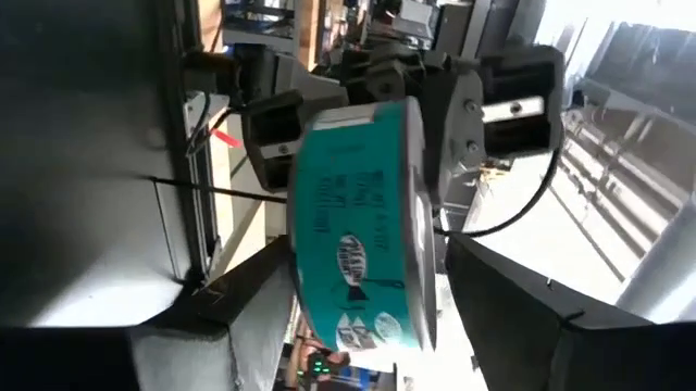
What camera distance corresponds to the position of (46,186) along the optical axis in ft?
0.983

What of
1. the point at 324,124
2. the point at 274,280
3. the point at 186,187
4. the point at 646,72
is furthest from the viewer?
the point at 646,72

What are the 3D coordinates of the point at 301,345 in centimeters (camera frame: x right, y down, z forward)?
(-42.9, 144.2, 330.7)

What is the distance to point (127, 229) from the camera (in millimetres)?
425

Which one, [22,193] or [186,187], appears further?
[186,187]

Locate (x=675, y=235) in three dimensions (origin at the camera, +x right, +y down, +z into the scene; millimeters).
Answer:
(1406, 184, 1498)

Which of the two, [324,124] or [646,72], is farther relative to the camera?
[646,72]

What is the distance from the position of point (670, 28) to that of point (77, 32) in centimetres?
269.6

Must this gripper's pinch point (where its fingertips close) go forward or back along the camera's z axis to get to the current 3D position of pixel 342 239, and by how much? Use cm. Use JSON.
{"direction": "back", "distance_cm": 1.9}

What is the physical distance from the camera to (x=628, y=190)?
86.34 inches

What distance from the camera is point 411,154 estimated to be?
3.61 inches

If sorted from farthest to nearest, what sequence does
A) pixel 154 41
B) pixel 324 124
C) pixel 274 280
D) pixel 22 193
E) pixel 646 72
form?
pixel 646 72 → pixel 154 41 → pixel 22 193 → pixel 324 124 → pixel 274 280

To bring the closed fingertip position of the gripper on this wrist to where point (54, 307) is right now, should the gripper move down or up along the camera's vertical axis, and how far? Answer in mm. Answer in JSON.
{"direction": "down", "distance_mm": 91}

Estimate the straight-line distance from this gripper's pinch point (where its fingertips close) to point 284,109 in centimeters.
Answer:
13.2

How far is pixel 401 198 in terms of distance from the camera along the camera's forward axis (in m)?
0.087

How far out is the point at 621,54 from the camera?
2.239 metres

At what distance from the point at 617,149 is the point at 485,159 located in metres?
2.754

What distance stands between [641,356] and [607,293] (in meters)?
2.784

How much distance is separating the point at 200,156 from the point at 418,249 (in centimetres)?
52.6

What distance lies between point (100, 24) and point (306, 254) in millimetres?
369

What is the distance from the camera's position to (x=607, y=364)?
5.1 cm

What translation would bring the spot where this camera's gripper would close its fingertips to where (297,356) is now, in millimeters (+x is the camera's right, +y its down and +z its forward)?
(-475, 1506, 3153)

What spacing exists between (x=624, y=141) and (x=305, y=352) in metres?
3.071

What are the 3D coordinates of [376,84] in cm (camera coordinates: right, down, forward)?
(1.8, -6.5, 21.3)

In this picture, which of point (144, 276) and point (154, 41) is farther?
point (144, 276)

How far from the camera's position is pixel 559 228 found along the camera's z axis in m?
2.816

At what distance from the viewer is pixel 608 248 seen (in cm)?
228.4
